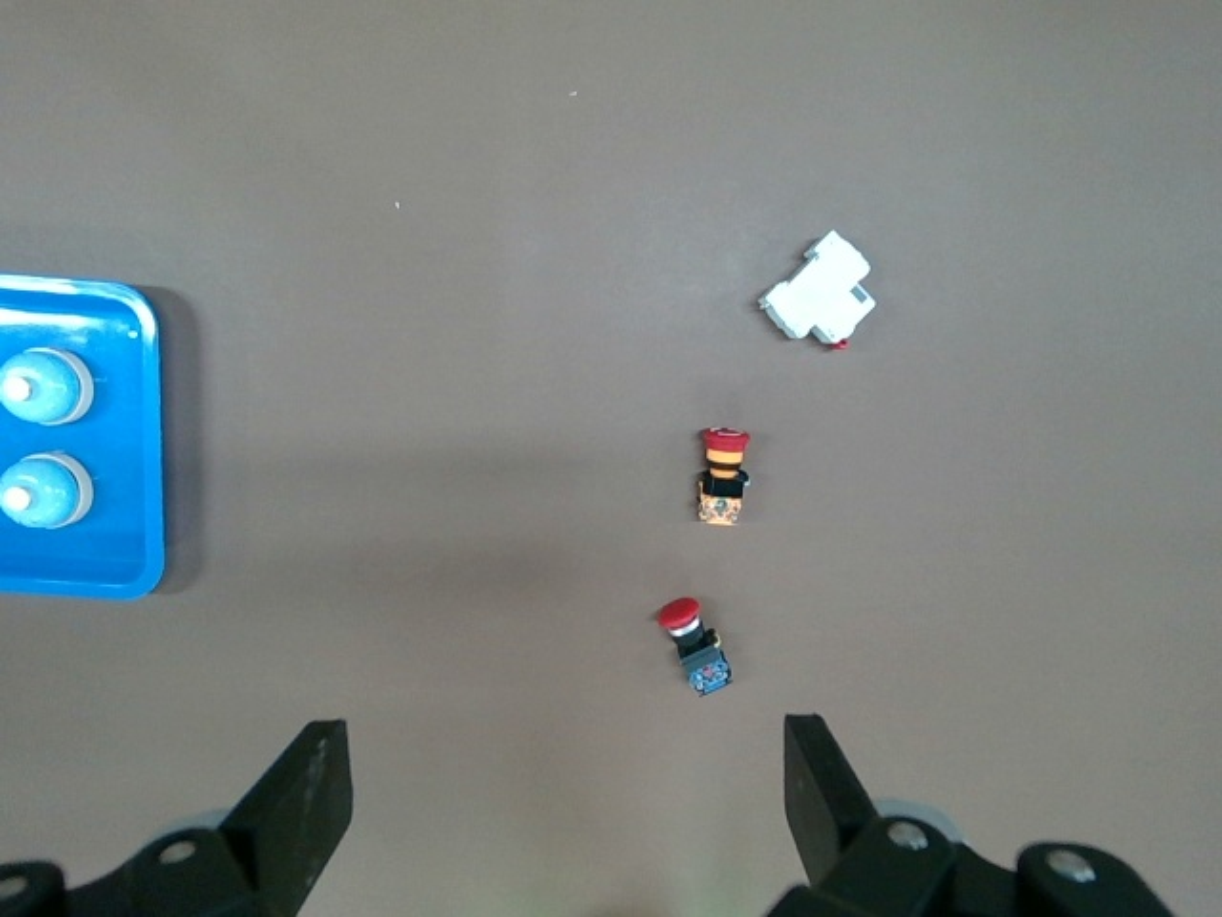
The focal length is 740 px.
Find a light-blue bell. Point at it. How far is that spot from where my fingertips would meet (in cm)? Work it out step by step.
Where the fingertips would meet: pixel (566, 730), depth ≈ 16.4 cm
Light-blue bell: pixel (44, 383), depth ≈ 57.9 cm
Ahead = object depth - fingertip depth = 57.9 - 16.4 = 41.5 cm
Right of the fingertips ≈ -44.1 cm
Down from the fingertips ≈ -12.2 cm
Distance = √(ahead² + right² + down²) = √(41.5² + (-44.1)² + (-12.2)²) = 61.8 cm
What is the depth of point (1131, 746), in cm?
66.9
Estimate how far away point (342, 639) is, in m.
0.66
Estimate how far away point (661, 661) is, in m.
0.66
